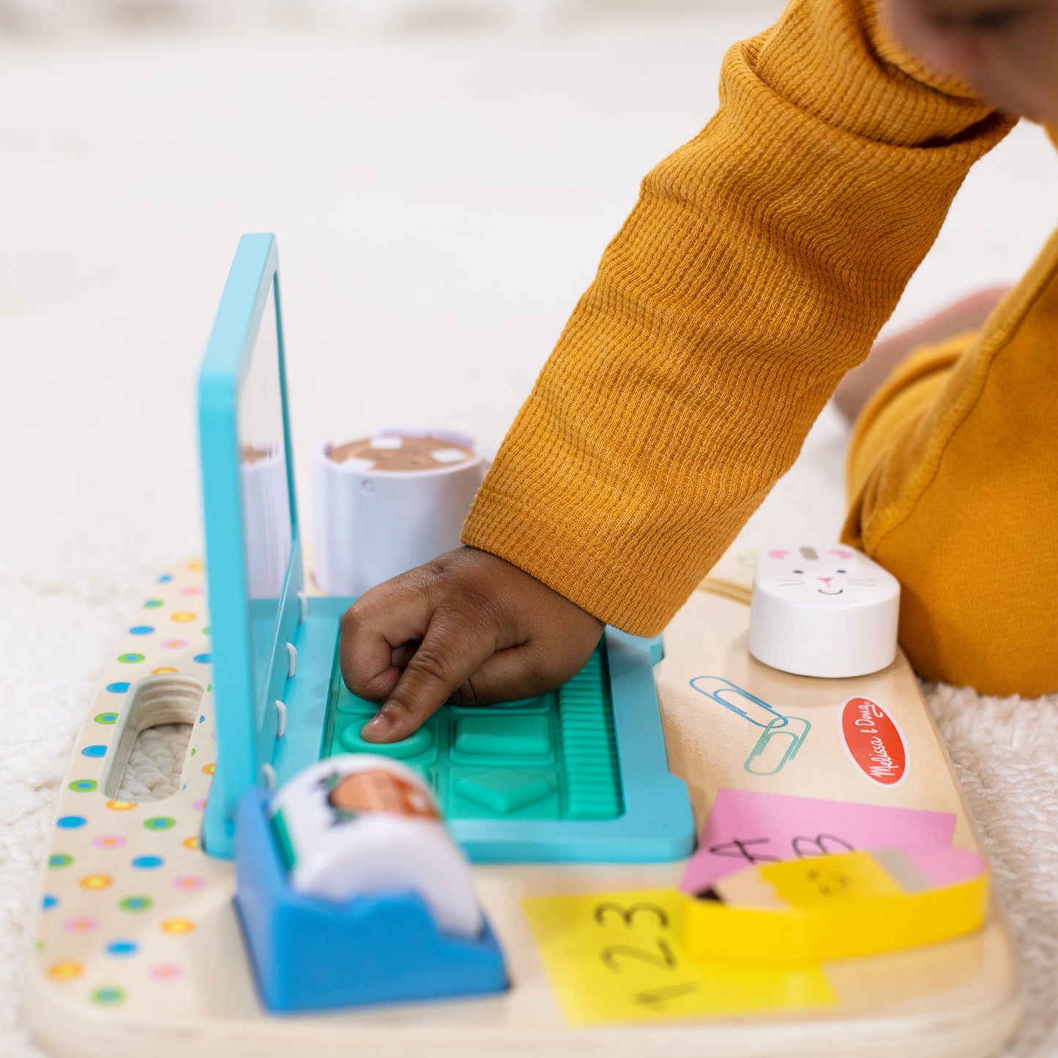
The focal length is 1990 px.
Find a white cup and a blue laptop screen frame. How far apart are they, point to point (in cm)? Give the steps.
White cup: at (387, 513), depth ≈ 82.9 cm
Blue laptop screen frame: at (228, 543), depth ≈ 59.9 cm
Gap across the image ≈ 3.3 cm
Depth gap = 82.9 − 59.9 = 23.0 cm
Distance = √(gap across the image² + depth gap²) = √(3.3² + 23.0²) = 23.2 cm
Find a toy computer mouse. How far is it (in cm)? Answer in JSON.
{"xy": [823, 611], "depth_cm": 77.0}
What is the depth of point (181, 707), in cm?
78.8
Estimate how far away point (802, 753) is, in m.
0.721
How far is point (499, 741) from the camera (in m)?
0.705
